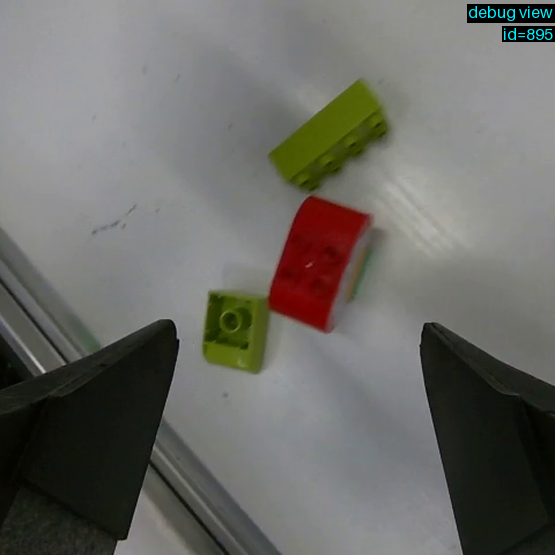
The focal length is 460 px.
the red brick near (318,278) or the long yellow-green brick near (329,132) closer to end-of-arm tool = The red brick
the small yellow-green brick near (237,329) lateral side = Left
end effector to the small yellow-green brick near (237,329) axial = 6.3 centimetres
